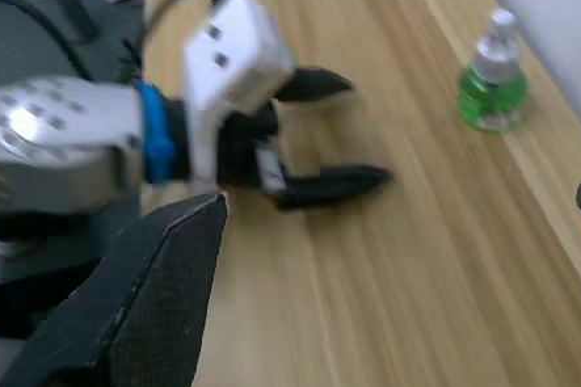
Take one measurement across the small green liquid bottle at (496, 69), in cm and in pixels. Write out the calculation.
Actual span ≈ 3.3 cm
Opposite edges: (468, 67), (522, 72)
Apparent span = sqrt((522 - 468)^2 + (72 - 67)^2) = 54 px
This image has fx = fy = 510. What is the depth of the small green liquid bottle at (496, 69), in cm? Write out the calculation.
Depth = focal length * actual span / apparent span = 510 * 3.3 / 54 = 31.2 cm
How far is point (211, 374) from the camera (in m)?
0.255
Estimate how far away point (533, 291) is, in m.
0.268
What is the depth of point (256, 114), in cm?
28.3
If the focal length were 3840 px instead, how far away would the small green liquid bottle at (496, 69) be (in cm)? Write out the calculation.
Depth = focal length * actual span / apparent span = 3840 * 3.3 / 54 = 234.7 cm
